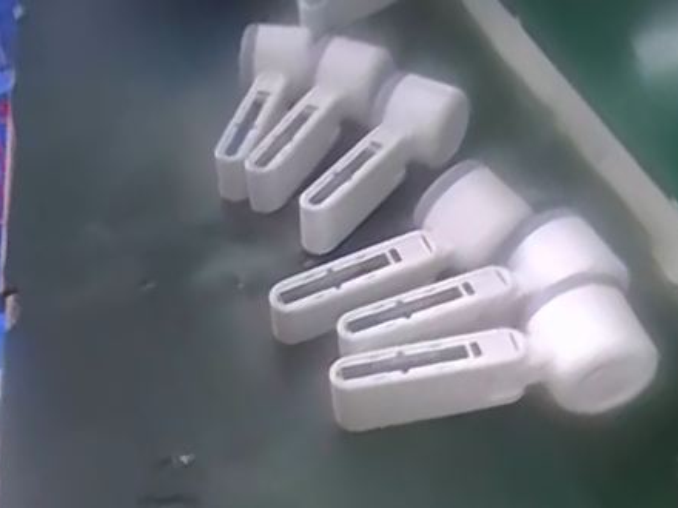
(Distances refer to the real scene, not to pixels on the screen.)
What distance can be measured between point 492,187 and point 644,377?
135mm

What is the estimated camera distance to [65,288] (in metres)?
0.503

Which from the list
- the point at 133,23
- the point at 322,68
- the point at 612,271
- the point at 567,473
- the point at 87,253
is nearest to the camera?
the point at 567,473

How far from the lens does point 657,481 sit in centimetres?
42.6

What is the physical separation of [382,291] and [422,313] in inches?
1.00

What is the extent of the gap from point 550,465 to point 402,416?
0.249 feet

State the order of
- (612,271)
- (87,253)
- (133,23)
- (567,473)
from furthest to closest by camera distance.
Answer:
(133,23) > (87,253) > (612,271) > (567,473)

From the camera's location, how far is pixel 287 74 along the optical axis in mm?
591

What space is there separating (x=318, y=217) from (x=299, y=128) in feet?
0.252

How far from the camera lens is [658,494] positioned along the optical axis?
16.61 inches

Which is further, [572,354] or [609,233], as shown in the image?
[609,233]

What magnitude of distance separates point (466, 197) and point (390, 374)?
4.87 inches

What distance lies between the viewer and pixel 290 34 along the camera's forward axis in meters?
0.616

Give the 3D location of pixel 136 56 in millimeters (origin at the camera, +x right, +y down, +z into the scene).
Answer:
(-181, -177, 775)

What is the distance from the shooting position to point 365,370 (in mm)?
437

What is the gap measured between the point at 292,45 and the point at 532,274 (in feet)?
0.794

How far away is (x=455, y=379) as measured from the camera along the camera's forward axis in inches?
17.05

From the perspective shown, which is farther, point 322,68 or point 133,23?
point 133,23

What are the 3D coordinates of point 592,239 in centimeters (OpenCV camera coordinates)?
(14.6, -0.8, 49.9)

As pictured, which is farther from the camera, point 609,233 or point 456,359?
point 609,233

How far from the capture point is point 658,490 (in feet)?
1.389

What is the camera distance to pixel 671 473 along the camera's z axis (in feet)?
1.408

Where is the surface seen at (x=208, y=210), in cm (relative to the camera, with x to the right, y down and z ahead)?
(-8.9, -3.0, 59.2)
